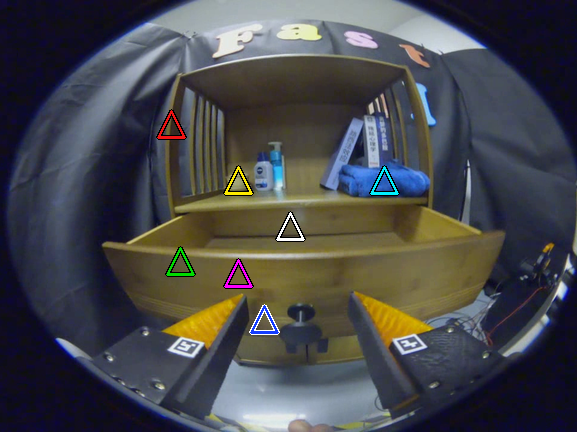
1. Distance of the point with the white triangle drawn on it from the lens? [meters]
Depth: 0.458 m.
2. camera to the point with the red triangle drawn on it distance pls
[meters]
Maybe 0.330 m.
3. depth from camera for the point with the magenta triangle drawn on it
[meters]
Roughly 0.157 m.
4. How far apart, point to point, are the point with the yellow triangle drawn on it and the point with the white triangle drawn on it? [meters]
Around 0.266 m.
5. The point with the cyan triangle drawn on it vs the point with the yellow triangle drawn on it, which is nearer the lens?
The point with the cyan triangle drawn on it is closest.
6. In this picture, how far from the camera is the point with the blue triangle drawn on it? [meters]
0.165 m from the camera.
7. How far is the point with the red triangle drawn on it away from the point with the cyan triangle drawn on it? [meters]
It comes to 0.462 m.
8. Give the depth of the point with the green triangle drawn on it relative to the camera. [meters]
Looks like 0.161 m.
